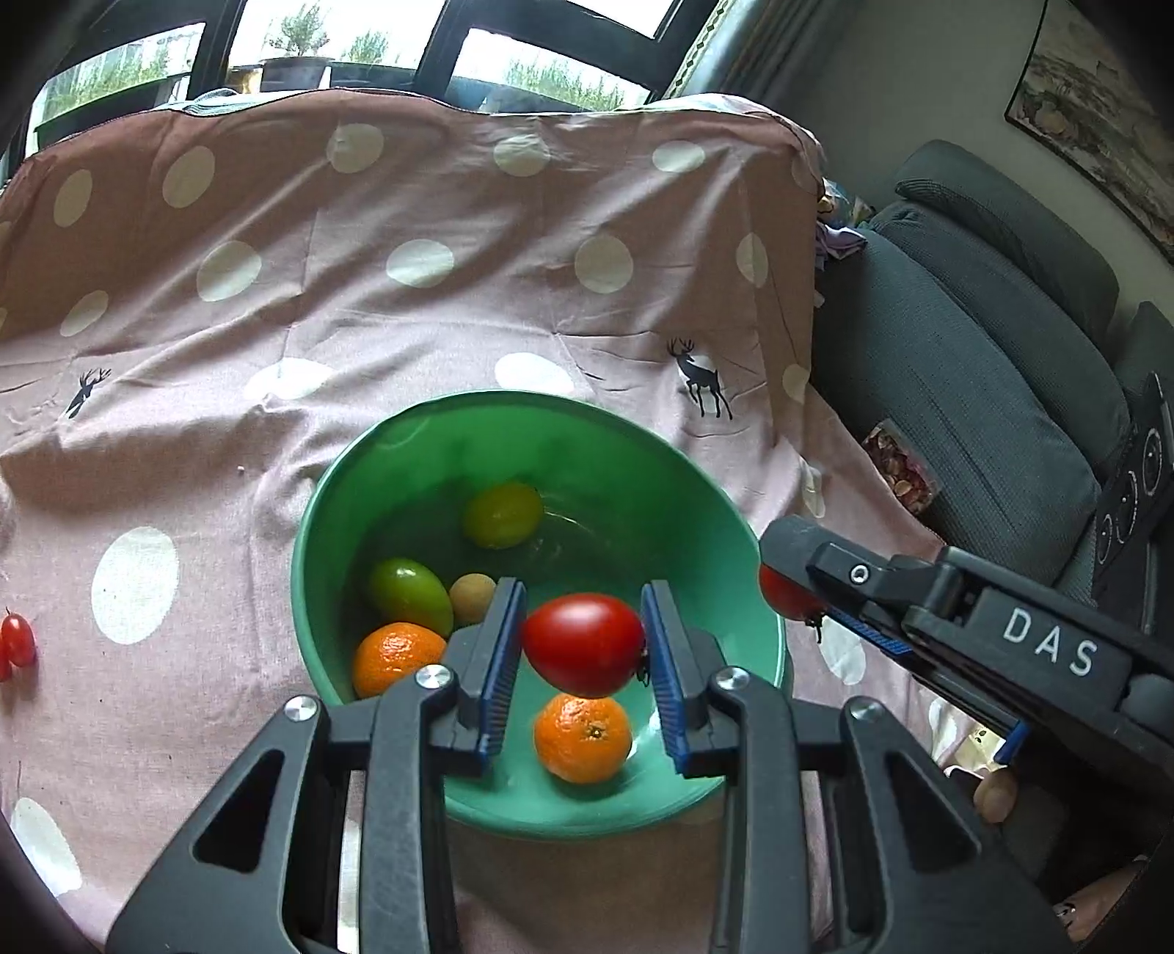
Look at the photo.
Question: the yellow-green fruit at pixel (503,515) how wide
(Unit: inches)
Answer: 1.8 in

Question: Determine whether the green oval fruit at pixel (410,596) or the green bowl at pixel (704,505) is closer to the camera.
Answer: the green oval fruit

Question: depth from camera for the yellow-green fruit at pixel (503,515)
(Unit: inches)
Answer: 9.2 in

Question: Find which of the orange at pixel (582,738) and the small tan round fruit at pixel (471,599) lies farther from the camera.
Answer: the small tan round fruit

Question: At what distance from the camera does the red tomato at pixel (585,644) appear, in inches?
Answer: 3.9 in

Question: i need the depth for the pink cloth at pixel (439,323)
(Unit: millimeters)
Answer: 367 mm

